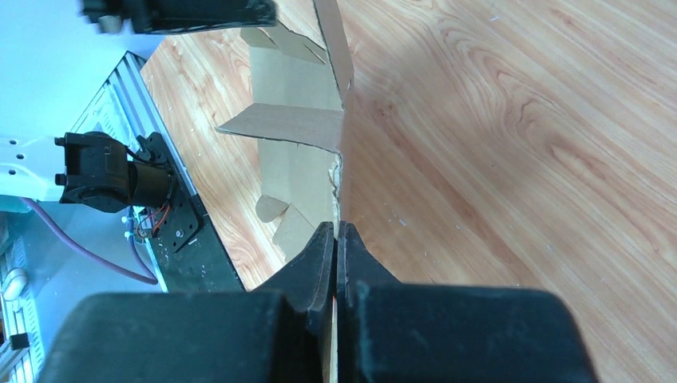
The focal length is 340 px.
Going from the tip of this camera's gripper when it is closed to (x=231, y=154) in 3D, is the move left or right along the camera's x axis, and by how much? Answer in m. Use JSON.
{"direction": "left", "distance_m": 0.139}

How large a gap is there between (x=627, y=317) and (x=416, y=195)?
188mm

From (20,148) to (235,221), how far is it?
24.1 cm

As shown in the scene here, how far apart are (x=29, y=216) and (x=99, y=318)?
3.127 ft

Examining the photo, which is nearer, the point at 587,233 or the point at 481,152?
the point at 587,233

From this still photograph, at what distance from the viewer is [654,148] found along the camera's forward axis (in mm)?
262

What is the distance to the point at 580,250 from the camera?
0.274 metres

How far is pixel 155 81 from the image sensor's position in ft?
1.935

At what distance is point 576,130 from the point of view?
0.287 meters

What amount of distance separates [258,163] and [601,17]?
38.3cm

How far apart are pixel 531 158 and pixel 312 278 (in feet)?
0.933

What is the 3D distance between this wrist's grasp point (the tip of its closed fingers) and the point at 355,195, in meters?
0.230

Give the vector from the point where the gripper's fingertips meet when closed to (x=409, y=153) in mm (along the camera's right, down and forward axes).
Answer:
(83, -55, 205)

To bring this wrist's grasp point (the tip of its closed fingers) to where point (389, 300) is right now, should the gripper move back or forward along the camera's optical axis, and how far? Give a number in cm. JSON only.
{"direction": "back", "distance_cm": 11.6}

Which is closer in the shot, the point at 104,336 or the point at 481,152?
the point at 104,336

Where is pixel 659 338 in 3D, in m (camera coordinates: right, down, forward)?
(0.234, 0.108, 0.246)

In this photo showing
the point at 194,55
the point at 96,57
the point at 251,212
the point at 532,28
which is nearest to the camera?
the point at 532,28

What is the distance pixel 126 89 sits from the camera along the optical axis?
62.5 cm

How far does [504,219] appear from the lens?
305 mm

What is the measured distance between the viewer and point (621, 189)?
0.267 metres

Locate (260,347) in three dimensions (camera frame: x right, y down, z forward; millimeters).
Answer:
(-7, 14, 31)

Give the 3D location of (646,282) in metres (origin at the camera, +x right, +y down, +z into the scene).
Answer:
(0.232, 0.070, 0.253)

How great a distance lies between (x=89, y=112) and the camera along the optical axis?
0.676 m

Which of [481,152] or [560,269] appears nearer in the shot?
[560,269]

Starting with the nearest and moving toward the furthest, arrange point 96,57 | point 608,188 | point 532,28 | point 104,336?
point 104,336, point 608,188, point 532,28, point 96,57

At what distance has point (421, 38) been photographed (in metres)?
0.366

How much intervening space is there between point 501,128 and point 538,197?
0.071 meters
